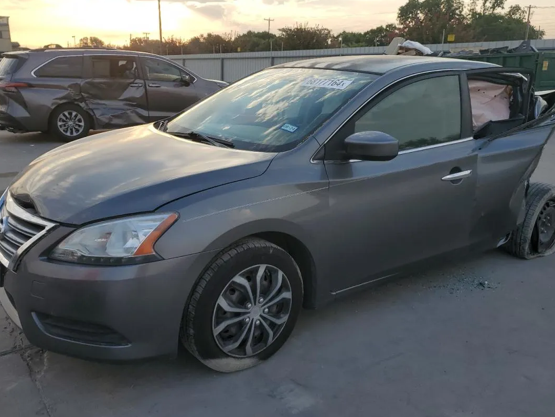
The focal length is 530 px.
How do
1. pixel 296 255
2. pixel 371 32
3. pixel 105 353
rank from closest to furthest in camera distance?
pixel 105 353 < pixel 296 255 < pixel 371 32

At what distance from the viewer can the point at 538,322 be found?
3.45m

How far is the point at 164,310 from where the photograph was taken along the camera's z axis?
2.45 meters

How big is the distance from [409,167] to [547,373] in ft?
4.55

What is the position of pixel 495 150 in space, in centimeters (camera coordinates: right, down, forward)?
(156, -42, 377)

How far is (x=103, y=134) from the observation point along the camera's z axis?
375 cm

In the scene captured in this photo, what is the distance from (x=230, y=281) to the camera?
2.63 m

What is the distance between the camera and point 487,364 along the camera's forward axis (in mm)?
2952

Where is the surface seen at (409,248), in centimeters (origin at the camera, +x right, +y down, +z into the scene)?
(85, 26, 339)

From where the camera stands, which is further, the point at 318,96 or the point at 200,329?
the point at 318,96

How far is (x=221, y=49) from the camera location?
51.6m

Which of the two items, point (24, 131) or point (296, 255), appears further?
point (24, 131)

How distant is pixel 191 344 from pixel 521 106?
10.7 feet

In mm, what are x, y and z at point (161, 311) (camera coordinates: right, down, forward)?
(-530, 471, 2438)

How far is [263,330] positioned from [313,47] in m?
46.9

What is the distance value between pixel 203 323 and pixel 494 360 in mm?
1672

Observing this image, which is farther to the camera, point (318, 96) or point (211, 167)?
point (318, 96)

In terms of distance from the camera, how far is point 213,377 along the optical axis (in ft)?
9.13

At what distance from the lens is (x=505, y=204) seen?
3.93 metres

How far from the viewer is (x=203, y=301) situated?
2552 mm

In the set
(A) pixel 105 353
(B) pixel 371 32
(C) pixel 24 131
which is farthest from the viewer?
(B) pixel 371 32

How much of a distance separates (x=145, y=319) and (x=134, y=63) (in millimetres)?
8599

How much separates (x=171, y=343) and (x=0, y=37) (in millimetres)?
34259
